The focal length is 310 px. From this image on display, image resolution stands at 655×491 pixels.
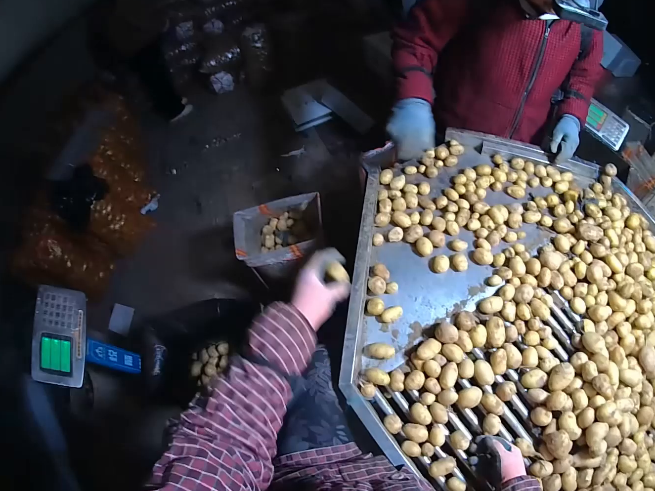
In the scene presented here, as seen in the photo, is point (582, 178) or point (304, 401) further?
point (582, 178)

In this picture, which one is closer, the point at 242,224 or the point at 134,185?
the point at 242,224

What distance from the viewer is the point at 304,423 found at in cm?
49.7

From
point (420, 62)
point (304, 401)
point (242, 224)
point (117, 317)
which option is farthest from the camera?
point (117, 317)

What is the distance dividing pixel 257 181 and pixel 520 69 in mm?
1564

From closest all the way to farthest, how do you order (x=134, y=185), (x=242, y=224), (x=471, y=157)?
(x=471, y=157) < (x=242, y=224) < (x=134, y=185)

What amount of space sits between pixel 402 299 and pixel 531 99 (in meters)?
0.619

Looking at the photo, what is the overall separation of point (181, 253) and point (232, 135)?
948 millimetres

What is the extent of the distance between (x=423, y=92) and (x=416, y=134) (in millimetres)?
128

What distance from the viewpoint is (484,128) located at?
0.744 meters

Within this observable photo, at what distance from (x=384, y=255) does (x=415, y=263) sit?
76 millimetres

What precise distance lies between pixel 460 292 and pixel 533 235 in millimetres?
253

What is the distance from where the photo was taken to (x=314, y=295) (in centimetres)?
46.2

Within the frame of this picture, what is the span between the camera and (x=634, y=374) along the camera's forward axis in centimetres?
33.7

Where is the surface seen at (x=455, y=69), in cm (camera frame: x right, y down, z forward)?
(32.8, -48.8, 67.1)

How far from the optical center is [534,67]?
1.680ft

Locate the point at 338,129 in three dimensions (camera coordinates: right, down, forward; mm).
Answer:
(58, -790, 1958)

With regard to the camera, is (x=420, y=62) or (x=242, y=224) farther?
(x=242, y=224)

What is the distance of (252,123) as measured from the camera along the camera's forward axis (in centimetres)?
205.7

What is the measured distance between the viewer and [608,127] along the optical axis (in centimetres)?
81.7

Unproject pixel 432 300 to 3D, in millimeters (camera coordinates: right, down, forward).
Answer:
(221, 116, 607)

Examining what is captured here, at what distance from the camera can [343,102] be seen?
1.822 meters

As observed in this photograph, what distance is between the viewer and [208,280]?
1587mm
